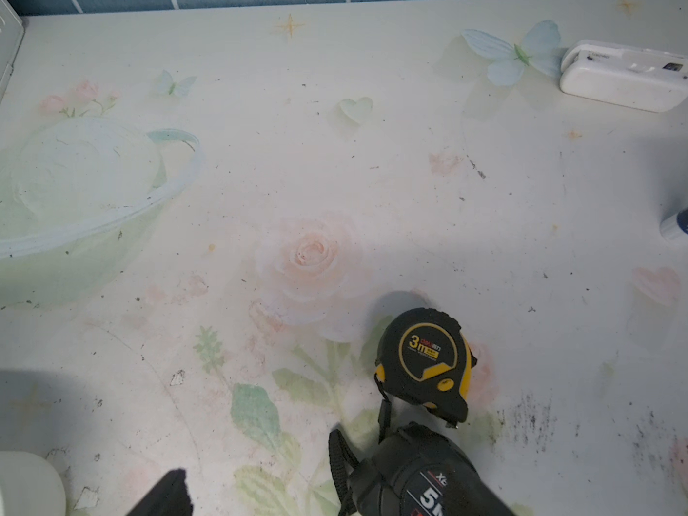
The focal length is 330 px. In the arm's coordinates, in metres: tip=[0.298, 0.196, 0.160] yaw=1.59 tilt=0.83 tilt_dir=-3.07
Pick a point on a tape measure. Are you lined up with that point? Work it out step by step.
Tape measure: at (424, 360)
Going straight down, the gripper lands at: (320, 449)
Error right in the picture ≈ 0.071 m
Error up in the picture ≈ 0.055 m
Picture right, in the arm's axes = (cos(yaw), sin(yaw)) = (cos(1.59), sin(1.59)) = (-0.019, 1.000)
Picture up, in the arm's axes = (-sin(yaw), cos(yaw)) = (-1.000, -0.019)
Move = error right × picture right + error up × picture up = 0.071 × (-0.019, 1.000) + 0.055 × (-1.000, -0.019) = (-0.056, 0.070) m
Target = tip + move = (0.298, 0.196) + (-0.056, 0.070) = (0.242, 0.266) m
Length of the move = √((-0.056)² + 0.070²) = 0.090 m
Lined up (within 0.02 m)? 0.090 ≥ 0.02, so no
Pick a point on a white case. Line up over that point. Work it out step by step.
White case: at (613, 73)
Going straight down, the gripper lands at: (320, 449)
Error right in the picture ≈ 0.276 m
Error up in the picture ≈ 0.309 m
Picture right, in the arm's axes = (cos(yaw), sin(yaw)) = (cos(1.59), sin(1.59)) = (-0.019, 1.000)
Picture up, in the arm's axes = (-sin(yaw), cos(yaw)) = (-1.000, -0.019)
Move = error right × picture right + error up × picture up = 0.276 × (-0.019, 1.000) + 0.309 × (-1.000, -0.019) = (-0.314, 0.270) m
Target = tip + move = (0.298, 0.196) + (-0.314, 0.270) = (-0.016, 0.466) m
Length of the move = √((-0.314)² + 0.270²) = 0.414 m
Already lined up (within 0.02 m)? 0.414 ≥ 0.02, so no
